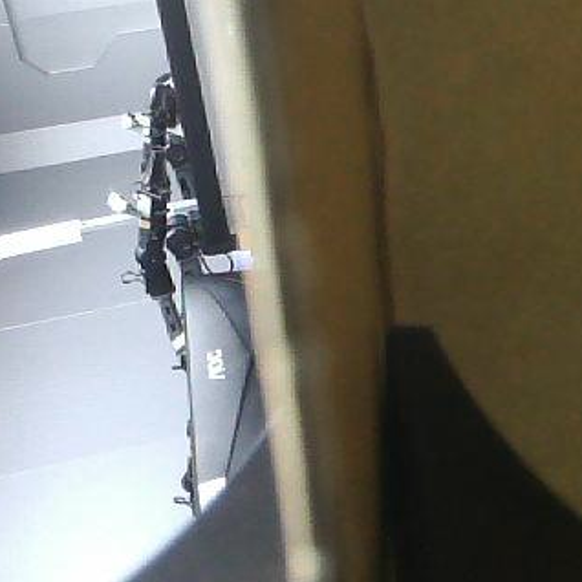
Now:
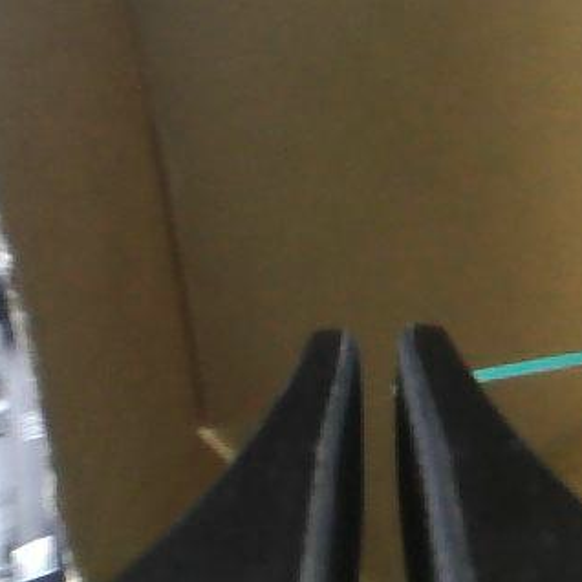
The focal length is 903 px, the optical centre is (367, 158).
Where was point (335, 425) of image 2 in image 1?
on the gripper
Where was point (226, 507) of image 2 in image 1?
on the gripper
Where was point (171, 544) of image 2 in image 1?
on the gripper
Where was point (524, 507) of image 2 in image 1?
on the gripper
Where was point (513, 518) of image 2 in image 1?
on the gripper
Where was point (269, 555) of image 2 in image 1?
on the gripper
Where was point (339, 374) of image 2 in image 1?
on the gripper
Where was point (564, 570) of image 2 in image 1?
on the gripper
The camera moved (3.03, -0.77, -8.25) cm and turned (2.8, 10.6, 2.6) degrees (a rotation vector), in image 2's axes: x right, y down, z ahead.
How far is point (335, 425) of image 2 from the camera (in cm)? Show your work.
In image 1: it moves with the camera, so can't triangulate
Estimated depth ~ 9.1 cm
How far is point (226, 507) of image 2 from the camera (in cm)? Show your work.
In image 1: it moves with the camera, so can't triangulate
Estimated depth ~ 7.7 cm
